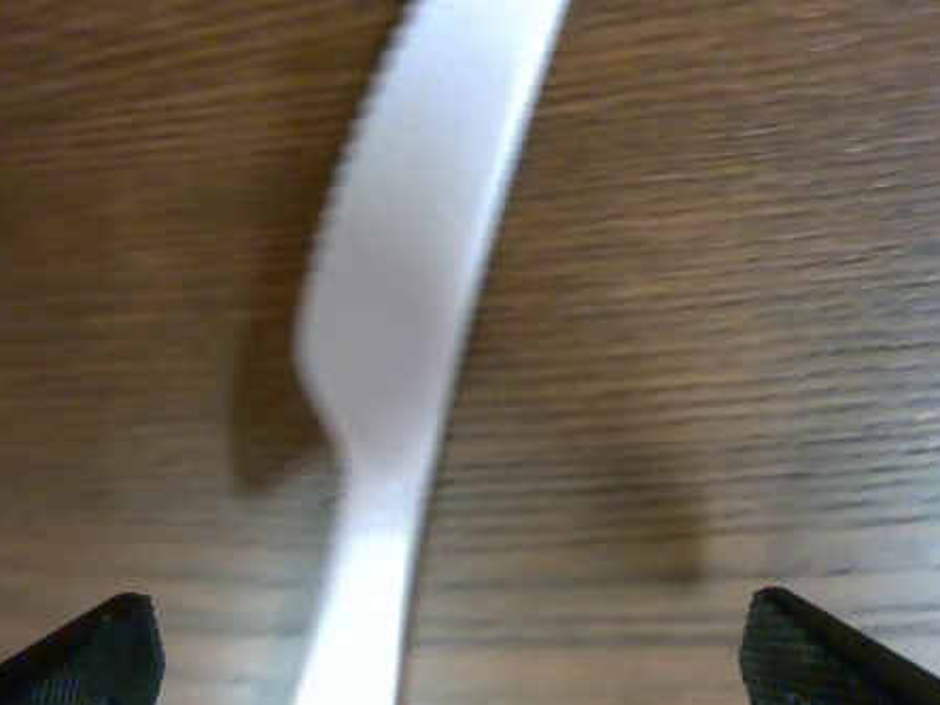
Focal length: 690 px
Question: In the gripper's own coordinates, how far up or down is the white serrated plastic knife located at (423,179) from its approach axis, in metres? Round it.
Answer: up by 0.06 metres

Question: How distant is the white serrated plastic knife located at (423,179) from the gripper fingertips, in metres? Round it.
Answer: 0.06 metres

